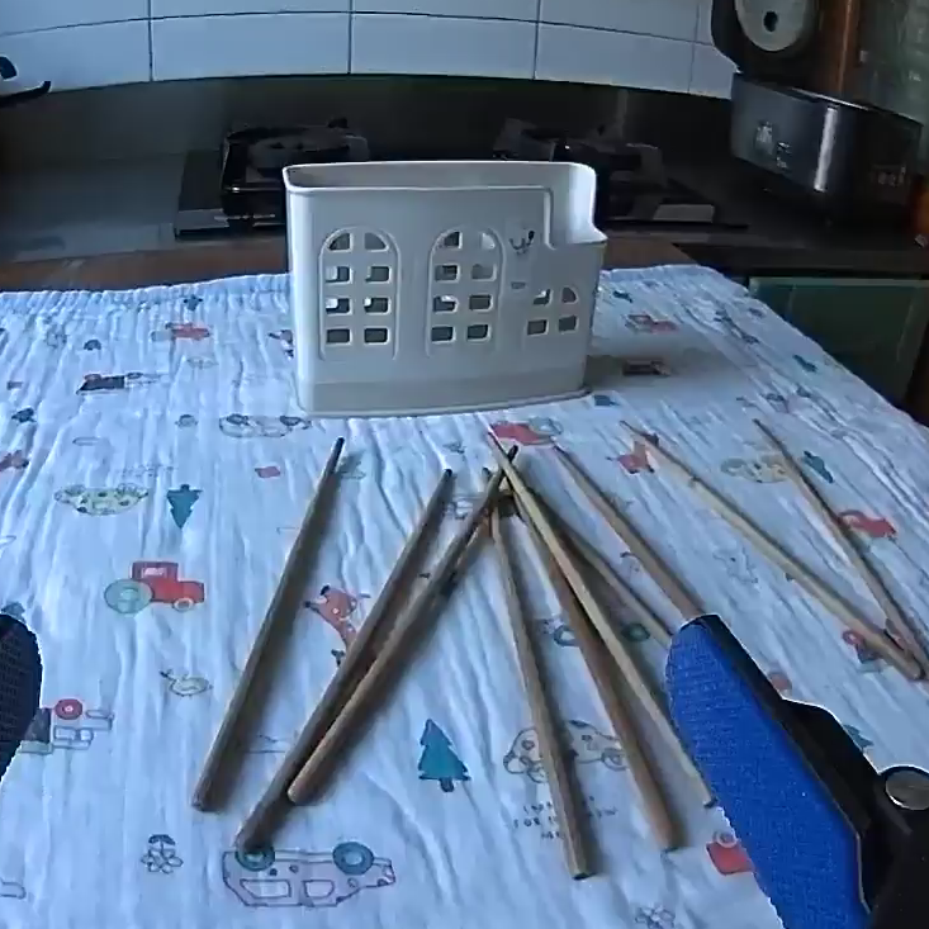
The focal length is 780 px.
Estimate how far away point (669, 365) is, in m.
0.548
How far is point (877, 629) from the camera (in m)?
0.302
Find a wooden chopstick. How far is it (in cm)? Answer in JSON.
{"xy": [314, 513], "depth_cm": 39.0}
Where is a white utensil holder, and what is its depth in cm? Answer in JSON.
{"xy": [441, 284], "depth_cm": 44.2}
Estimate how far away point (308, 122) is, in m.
1.226
